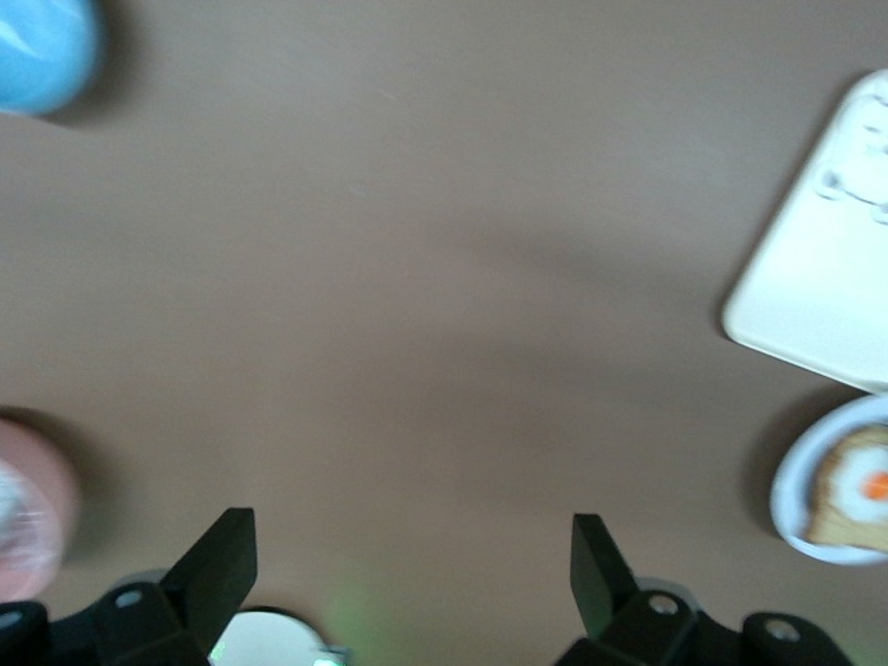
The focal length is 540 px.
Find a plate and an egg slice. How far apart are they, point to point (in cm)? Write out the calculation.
Plate: at (794, 479), depth ≈ 58.1 cm
Egg slice: at (862, 475), depth ≈ 57.6 cm
Difference in the image plane ≈ 7.0 cm
Depth difference = 58.1 − 57.6 = 0.5 cm
Distance = √(difference in the image plane² + depth difference²) = √(7.0² + 0.5²) = 7.0 cm
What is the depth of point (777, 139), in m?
0.49
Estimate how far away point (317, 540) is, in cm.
61.0
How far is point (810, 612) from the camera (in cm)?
69.4
